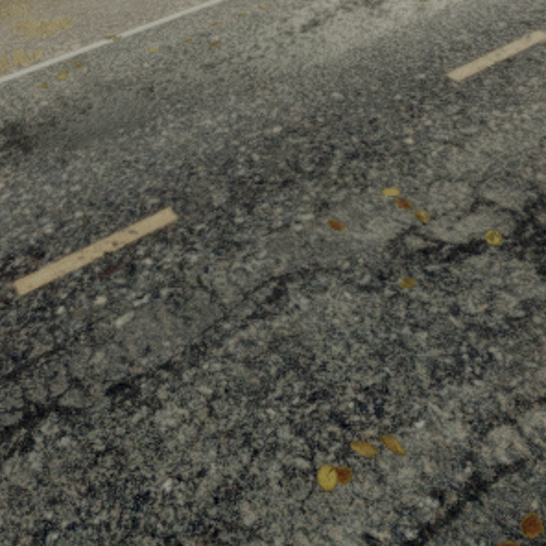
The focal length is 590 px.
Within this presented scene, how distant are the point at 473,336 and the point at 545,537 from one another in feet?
4.29

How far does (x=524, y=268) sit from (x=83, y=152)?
407 centimetres

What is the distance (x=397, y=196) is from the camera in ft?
17.7

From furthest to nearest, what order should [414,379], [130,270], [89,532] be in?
[130,270] > [414,379] > [89,532]

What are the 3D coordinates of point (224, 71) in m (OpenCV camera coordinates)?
(-0.60, -2.38, 6.84)

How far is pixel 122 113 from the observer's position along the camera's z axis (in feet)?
20.5

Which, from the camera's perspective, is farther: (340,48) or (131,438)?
(340,48)

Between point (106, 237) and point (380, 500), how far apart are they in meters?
2.91

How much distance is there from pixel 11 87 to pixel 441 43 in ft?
16.9

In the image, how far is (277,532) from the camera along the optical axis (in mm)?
3513

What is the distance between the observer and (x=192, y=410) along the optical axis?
12.9ft

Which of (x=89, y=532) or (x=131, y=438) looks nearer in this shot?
(x=89, y=532)

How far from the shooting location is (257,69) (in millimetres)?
6848

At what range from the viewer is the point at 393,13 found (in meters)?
7.72

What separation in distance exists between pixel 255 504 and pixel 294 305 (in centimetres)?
150

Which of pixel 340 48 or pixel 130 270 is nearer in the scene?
pixel 130 270

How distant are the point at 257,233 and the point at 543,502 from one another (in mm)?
2643

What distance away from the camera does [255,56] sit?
23.2ft

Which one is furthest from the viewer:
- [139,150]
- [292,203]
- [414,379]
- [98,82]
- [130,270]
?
[98,82]

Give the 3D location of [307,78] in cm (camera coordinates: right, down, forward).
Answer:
(34, -219, 668)

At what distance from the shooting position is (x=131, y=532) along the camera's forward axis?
3.42m

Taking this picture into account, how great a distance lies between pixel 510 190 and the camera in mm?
5473

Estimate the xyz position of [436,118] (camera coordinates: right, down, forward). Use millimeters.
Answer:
(1547, -1538, 6154)
